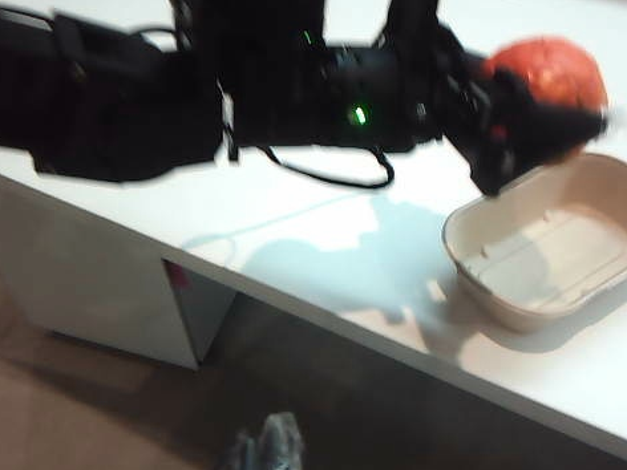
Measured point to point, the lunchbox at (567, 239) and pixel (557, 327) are 8.7 cm apart.
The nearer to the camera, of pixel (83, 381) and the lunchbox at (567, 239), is the lunchbox at (567, 239).
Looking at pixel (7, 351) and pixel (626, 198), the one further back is pixel (7, 351).
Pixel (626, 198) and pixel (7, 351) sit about 121.8 cm from each other.
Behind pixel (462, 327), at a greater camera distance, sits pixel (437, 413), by 71.9 cm.
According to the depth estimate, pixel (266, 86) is 29.0 cm from the camera.
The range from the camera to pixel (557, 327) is 44.5 cm.
